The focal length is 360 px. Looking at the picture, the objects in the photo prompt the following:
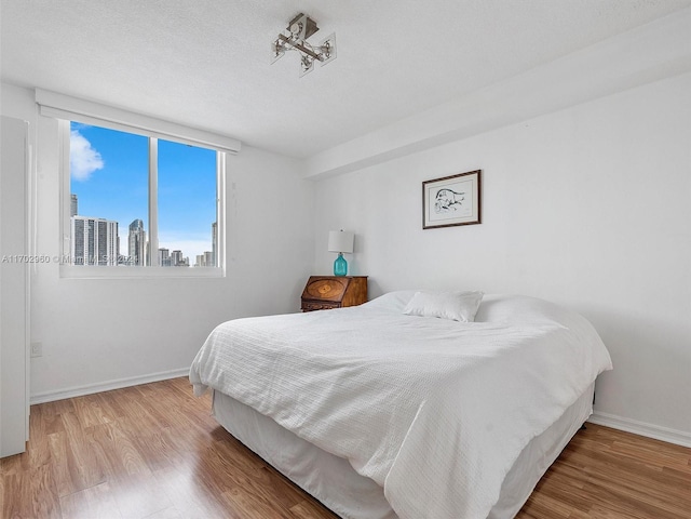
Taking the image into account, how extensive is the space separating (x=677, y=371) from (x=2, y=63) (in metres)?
4.86

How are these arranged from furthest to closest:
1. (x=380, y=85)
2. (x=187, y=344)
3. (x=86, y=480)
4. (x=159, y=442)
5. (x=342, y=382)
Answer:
(x=187, y=344)
(x=380, y=85)
(x=159, y=442)
(x=86, y=480)
(x=342, y=382)

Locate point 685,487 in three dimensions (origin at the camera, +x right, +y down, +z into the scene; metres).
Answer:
(1.63, 1.09, 1.73)

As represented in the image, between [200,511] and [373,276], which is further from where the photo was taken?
[373,276]

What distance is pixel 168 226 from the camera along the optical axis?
370 centimetres

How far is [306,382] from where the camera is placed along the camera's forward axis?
1.61 metres

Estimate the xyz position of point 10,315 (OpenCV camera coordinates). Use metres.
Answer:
(-1.89, 0.31, 2.04)

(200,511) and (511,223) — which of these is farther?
(511,223)

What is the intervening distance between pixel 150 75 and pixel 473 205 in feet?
9.00

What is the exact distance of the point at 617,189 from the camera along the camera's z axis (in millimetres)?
2469

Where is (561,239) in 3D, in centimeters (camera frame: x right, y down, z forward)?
(162, -15, 271)

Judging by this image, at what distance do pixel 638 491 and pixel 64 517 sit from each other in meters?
2.57

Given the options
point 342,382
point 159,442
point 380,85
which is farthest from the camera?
point 380,85

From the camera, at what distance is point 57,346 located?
297cm

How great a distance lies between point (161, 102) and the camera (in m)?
3.04

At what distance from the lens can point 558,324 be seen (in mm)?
2170

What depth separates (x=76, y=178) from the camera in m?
3.15

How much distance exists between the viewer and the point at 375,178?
4.09 m

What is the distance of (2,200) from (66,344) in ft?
4.91

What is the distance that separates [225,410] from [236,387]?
40 centimetres

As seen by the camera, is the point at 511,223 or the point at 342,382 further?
the point at 511,223

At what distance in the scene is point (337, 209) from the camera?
454cm

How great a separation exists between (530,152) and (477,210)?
0.60m
